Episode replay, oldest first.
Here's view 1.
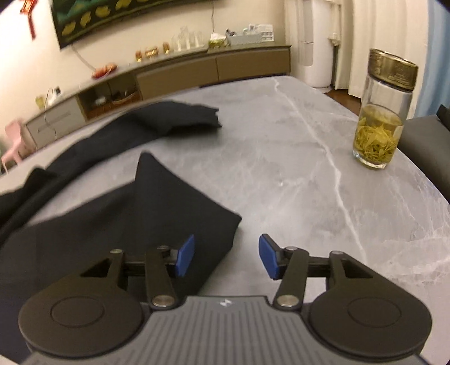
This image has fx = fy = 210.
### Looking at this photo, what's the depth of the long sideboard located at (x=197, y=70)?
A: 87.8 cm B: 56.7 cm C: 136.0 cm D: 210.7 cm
C

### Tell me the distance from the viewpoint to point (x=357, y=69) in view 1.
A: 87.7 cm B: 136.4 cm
B

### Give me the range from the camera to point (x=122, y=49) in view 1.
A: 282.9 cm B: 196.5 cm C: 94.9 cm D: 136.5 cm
D

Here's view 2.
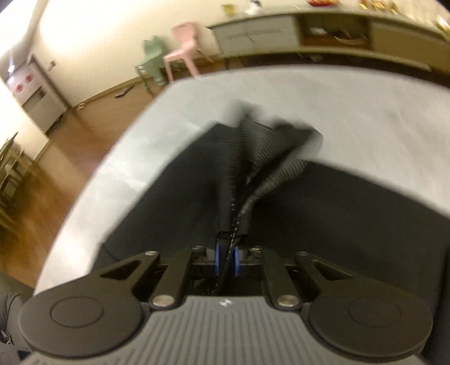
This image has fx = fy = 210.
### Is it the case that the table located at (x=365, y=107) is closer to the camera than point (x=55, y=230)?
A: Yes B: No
A

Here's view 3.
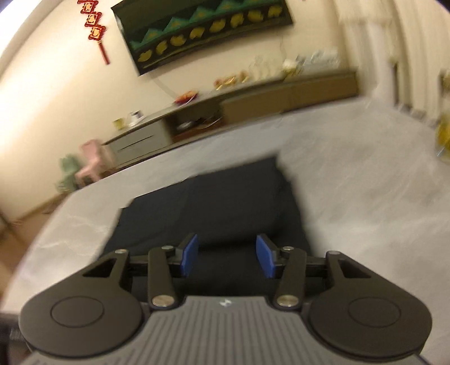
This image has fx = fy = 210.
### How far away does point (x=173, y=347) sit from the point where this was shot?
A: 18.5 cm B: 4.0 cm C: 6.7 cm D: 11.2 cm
B

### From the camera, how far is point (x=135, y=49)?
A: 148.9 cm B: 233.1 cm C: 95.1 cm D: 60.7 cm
A

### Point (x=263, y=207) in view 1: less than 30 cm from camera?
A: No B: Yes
B

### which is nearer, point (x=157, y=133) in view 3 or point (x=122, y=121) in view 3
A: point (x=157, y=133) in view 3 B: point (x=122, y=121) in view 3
A

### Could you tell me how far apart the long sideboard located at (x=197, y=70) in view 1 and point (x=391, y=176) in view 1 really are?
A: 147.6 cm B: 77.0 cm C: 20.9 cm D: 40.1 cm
A

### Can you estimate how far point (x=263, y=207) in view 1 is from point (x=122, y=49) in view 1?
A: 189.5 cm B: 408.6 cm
A

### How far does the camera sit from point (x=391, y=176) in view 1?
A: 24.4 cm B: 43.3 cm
A

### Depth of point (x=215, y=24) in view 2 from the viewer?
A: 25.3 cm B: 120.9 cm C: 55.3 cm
B

